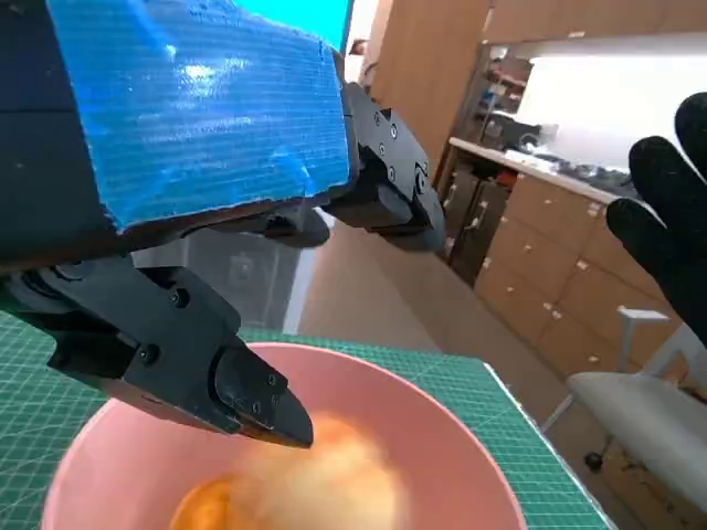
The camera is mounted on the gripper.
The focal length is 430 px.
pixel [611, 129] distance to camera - 2.32m.
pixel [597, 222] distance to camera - 1.97m.
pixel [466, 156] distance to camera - 3.40m.
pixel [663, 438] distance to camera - 0.99m.
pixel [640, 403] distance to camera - 1.11m.
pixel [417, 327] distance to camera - 2.21m.
